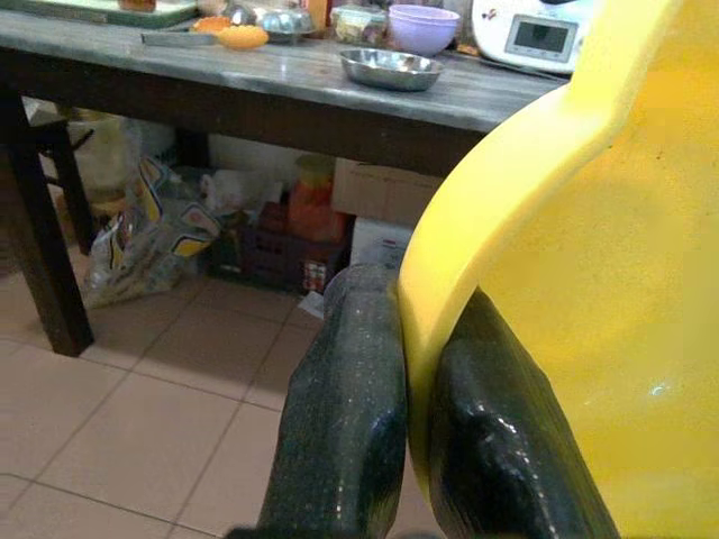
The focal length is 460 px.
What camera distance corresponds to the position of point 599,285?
130 mm

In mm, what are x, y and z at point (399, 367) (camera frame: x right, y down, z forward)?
(6, 14, 62)

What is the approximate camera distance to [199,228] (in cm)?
118.8

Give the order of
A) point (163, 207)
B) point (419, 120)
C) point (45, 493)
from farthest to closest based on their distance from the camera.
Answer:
point (163, 207), point (45, 493), point (419, 120)

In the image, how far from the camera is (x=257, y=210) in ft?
4.20

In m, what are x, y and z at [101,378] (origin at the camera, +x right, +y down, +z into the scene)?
(-0.561, 0.253, 0.999)

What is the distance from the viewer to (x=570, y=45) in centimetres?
82.5

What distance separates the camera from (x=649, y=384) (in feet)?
0.47

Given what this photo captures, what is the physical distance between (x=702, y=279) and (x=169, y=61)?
647 millimetres

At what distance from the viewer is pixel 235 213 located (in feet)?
4.16

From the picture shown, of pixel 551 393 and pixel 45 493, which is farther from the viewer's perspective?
pixel 45 493

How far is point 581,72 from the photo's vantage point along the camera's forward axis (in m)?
0.06

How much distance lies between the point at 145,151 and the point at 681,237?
4.217 ft

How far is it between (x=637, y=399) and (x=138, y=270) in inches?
48.05

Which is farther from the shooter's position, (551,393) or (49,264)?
(49,264)

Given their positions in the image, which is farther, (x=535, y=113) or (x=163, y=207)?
(x=163, y=207)

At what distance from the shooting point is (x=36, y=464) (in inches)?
33.05

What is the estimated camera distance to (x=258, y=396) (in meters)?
1.01

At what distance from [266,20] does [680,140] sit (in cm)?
82.6

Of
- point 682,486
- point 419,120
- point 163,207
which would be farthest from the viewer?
point 163,207

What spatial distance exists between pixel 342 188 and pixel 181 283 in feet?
1.83

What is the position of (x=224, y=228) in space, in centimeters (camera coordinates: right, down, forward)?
(-36.8, -9.7, 125.9)
